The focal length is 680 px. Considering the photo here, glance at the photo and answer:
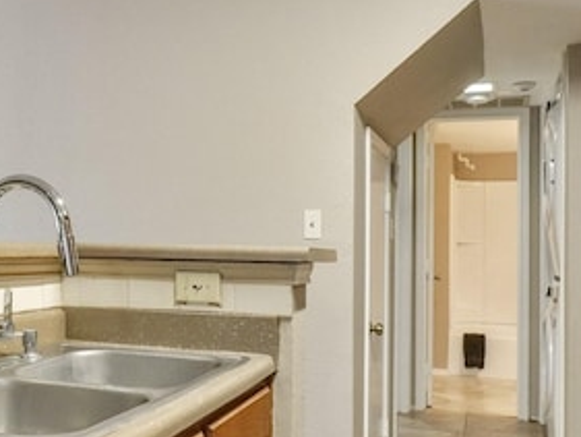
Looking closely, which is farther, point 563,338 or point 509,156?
point 509,156

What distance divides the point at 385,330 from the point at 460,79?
1.33 meters

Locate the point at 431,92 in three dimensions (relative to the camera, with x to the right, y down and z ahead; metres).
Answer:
(0.64, -0.58, 3.28)

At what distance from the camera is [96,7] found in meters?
3.07

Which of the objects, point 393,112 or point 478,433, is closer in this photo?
point 393,112

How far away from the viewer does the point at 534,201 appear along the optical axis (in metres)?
4.70

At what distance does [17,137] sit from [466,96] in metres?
2.81

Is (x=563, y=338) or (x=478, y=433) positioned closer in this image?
(x=563, y=338)

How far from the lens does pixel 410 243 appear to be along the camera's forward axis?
4.64m

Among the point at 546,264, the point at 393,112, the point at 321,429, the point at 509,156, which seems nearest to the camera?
the point at 321,429

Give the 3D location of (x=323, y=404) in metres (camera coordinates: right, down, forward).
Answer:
(0.13, 0.74, 2.70)

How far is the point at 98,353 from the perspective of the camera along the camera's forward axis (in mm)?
1557

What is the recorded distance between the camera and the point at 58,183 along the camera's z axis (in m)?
3.08

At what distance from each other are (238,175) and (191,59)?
1.80 ft

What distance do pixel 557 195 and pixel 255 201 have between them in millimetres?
1716

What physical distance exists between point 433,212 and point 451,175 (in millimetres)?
1416

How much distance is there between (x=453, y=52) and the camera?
3060 mm

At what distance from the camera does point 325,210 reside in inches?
108

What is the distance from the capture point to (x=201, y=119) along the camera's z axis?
9.55 feet

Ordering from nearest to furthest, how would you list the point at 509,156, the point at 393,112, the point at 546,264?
the point at 393,112
the point at 546,264
the point at 509,156

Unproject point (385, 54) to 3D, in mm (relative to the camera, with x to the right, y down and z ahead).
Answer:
(357, -628, 2727)

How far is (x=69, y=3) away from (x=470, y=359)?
467cm

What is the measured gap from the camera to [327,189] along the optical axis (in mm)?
2755
